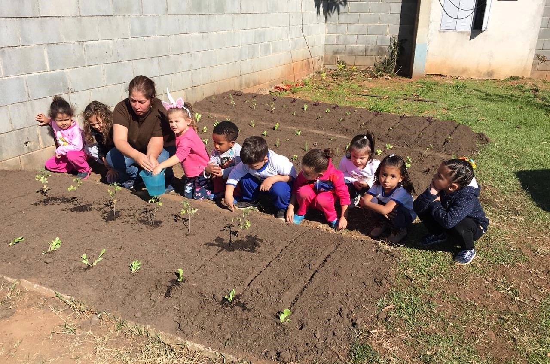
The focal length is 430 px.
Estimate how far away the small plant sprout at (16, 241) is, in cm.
357.0
